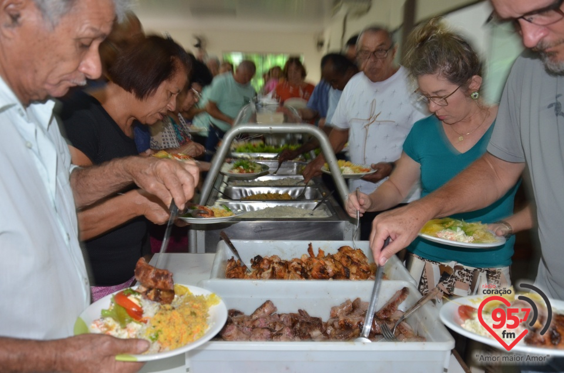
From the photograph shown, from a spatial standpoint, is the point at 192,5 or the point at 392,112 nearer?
the point at 392,112

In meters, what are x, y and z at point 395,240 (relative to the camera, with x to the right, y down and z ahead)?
(0.35, 0.17, 1.24)

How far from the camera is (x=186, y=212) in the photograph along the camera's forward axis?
1.87m

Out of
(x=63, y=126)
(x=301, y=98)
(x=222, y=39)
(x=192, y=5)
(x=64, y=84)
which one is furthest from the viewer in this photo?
(x=222, y=39)

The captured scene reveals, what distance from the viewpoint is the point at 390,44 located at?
2807 mm

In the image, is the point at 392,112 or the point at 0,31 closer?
the point at 0,31

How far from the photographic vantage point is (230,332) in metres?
1.20

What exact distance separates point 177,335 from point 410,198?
6.94 feet

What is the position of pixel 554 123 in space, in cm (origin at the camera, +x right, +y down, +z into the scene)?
(80, -19, 119)

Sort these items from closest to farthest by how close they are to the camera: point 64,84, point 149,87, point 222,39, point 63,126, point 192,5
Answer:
point 64,84 → point 63,126 → point 149,87 → point 192,5 → point 222,39

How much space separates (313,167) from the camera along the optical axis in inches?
122

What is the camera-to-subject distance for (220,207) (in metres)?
2.29

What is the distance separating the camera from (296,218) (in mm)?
2242

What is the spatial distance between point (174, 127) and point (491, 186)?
2.59 m

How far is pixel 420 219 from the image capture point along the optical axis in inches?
51.4

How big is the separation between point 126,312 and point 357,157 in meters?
2.34

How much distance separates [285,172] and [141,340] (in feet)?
10.2

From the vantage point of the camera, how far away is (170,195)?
1.30m

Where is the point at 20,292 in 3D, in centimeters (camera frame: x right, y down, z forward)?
(-56, 23, 86)

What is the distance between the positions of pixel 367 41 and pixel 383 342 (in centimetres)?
229

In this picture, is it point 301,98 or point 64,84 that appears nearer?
point 64,84

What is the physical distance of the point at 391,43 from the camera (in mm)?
2820

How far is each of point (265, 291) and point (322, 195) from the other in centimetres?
163
